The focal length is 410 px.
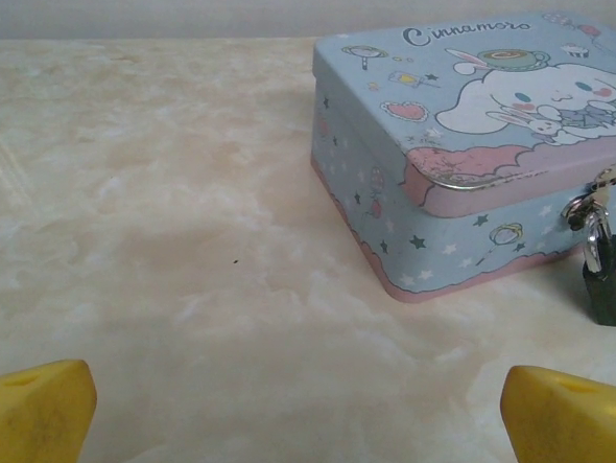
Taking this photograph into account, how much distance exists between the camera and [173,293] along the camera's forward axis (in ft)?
0.635

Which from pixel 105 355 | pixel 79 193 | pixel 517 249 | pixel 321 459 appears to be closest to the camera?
pixel 321 459

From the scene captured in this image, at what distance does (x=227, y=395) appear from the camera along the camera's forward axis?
161 millimetres

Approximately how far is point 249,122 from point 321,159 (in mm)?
80

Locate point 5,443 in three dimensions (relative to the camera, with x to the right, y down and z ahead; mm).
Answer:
(-50, 35, 66)

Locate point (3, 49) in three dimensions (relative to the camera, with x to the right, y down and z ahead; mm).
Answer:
(-277, -166, 363)

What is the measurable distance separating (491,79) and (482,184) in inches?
2.98

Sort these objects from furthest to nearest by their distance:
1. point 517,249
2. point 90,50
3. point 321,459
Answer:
point 90,50 > point 517,249 > point 321,459

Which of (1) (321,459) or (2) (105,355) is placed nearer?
(1) (321,459)

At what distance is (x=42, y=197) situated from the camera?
0.768ft

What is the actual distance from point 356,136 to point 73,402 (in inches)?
5.94

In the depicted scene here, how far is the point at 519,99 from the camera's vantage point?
182mm

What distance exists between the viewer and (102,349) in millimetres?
172

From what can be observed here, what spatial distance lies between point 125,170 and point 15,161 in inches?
2.92

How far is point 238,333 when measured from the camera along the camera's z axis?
181 millimetres

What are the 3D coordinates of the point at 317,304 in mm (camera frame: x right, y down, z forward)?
(5, 34, 193)

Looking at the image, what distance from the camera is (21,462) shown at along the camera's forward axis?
70mm

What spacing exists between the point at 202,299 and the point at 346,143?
10.3cm

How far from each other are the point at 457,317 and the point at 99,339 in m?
0.161

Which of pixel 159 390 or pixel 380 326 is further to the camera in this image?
pixel 380 326

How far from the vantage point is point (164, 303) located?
0.620 feet

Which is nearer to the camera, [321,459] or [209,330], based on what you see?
[321,459]

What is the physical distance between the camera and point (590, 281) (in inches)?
7.27
